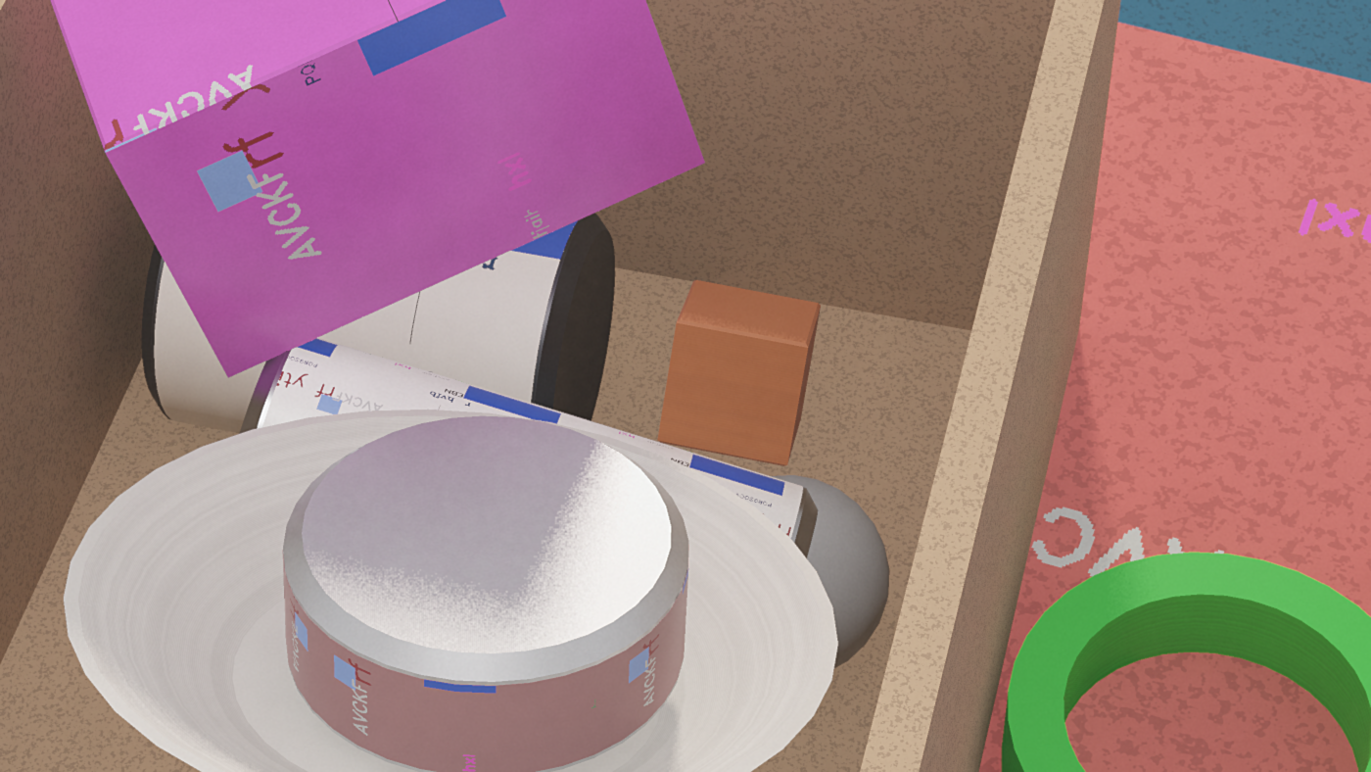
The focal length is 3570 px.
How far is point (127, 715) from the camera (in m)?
0.71
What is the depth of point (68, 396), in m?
0.93
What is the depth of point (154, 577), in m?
0.77
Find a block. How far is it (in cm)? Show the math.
Position in the image: (738, 372)
Edge pixels: (723, 453), (753, 291)
Span in pixels = sqrt((753 - 723)**2 + (453 - 291)**2) = 165 px
Physical span ~ 4.2 cm
Distance from the camera = focal length * physical span / span in pixels = 3570 * 4.2 / 165 = 90.9 cm
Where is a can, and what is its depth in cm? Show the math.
Position in the image: (485, 597)
Edge pixels: (284, 594), (686, 594)
Span in pixels = 686 - 284 = 402 px
Physical span ~ 8.3 cm
Distance from the camera = focal length * physical span / span in pixels = 3570 * 8.3 / 402 = 73.7 cm
